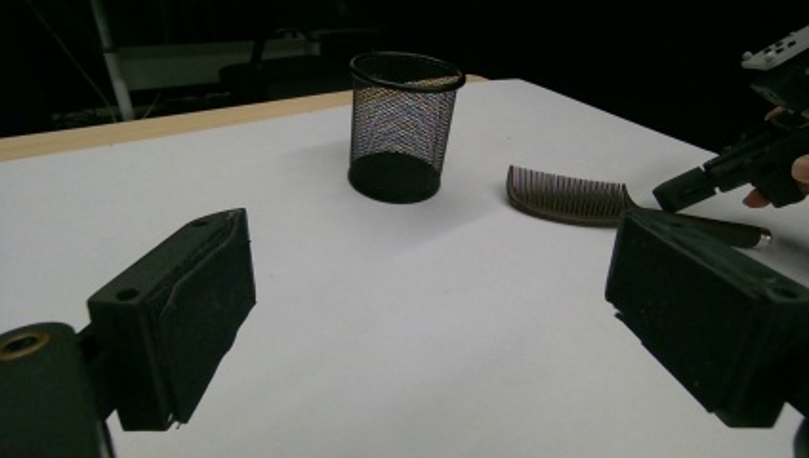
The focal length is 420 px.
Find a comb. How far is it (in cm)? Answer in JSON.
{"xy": [558, 197], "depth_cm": 36.4}
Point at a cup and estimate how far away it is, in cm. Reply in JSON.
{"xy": [392, 123], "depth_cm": 30.4}
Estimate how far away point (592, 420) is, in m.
0.207
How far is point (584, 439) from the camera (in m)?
0.198
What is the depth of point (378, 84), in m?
0.288
